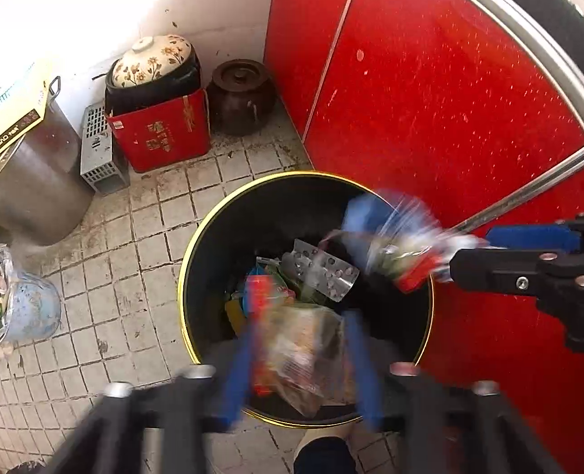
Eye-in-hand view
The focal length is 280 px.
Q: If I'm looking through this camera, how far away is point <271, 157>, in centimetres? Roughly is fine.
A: I'd say 87 cm.
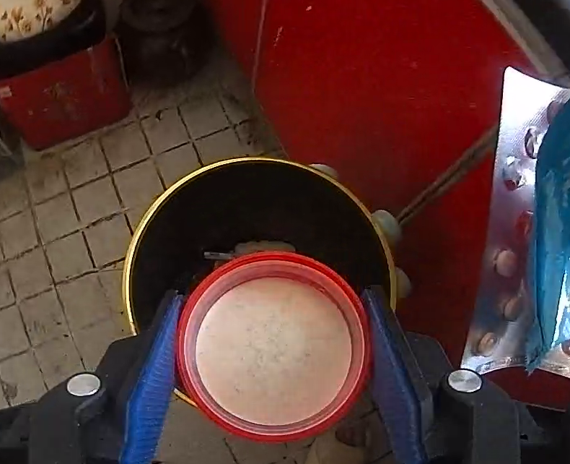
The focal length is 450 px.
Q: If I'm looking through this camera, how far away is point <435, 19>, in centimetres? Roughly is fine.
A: I'd say 35 cm.
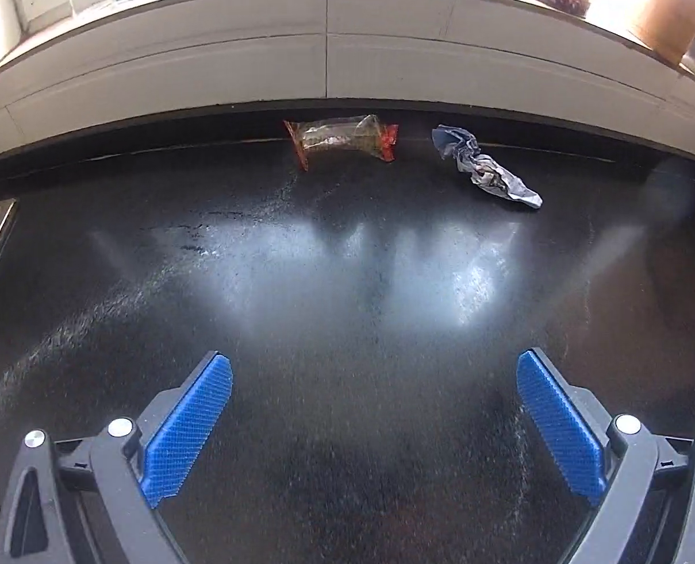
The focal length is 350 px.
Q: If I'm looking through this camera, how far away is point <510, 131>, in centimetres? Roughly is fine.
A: I'd say 34 cm.
